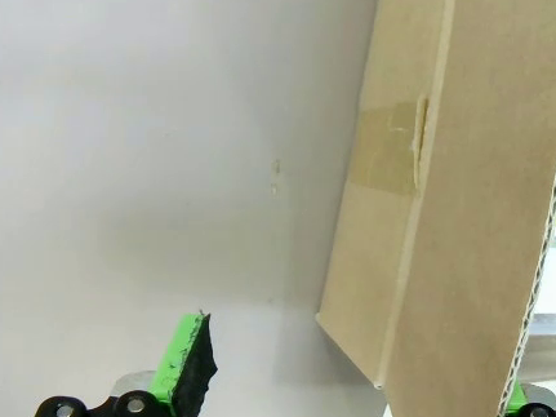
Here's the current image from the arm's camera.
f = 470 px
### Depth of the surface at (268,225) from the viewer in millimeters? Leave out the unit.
305

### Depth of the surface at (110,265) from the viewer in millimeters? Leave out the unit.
285

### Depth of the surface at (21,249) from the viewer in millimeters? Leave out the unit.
269

